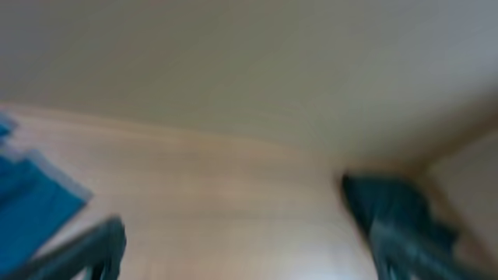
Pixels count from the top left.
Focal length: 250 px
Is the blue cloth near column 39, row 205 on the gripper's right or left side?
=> left
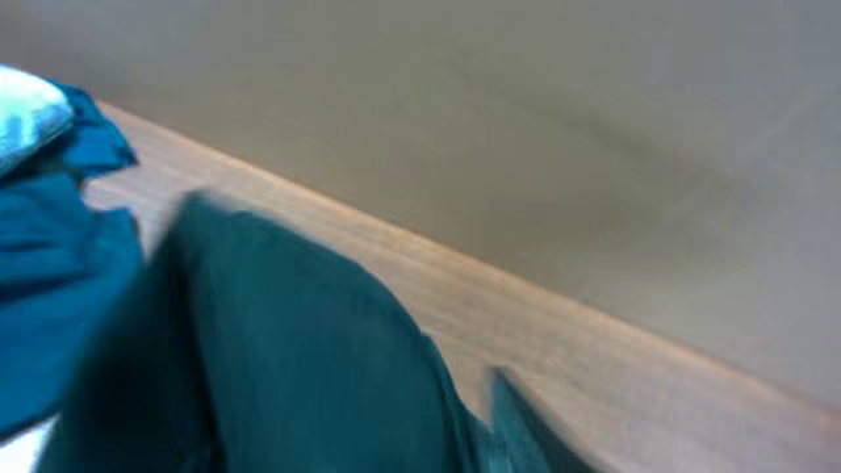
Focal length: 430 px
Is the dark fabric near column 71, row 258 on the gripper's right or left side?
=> left
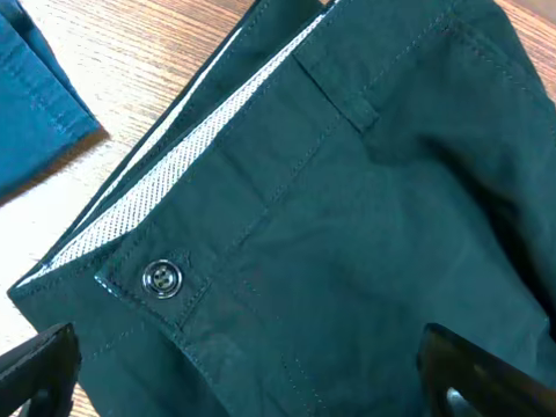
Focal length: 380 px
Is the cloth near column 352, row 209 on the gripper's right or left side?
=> right
